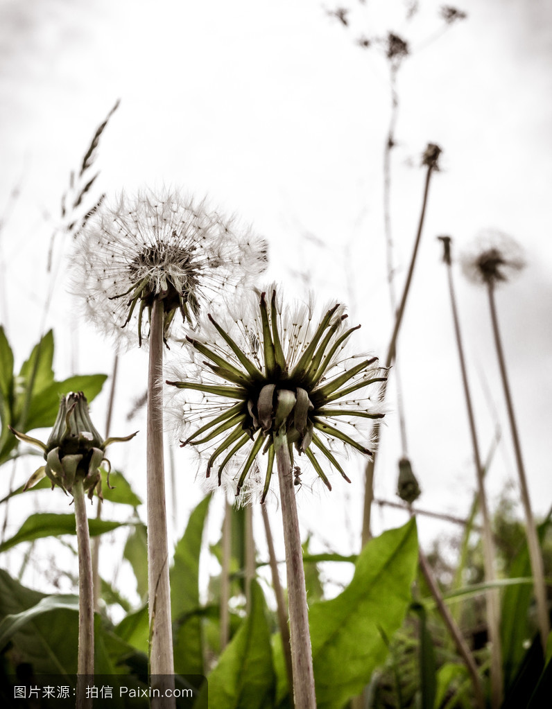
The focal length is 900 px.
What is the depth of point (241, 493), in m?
0.193
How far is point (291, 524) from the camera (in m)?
0.166
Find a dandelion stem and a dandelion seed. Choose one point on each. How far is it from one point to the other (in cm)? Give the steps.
Dandelion stem: pixel (158, 519), depth ≈ 17.0 cm
Dandelion seed: pixel (275, 389), depth ≈ 18.2 cm
Gap across the image ≈ 3.3 cm
Depth gap = 18.2 - 17.0 = 1.2 cm
Distance = sqrt(gap across the image^2 + depth gap^2) = sqrt(3.3^2 + 1.2^2) = 3.5 cm
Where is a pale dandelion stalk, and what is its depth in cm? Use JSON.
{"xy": [159, 285], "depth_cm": 19.2}
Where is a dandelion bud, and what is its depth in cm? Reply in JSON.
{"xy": [71, 448], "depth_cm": 17.9}
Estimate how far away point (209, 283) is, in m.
0.209
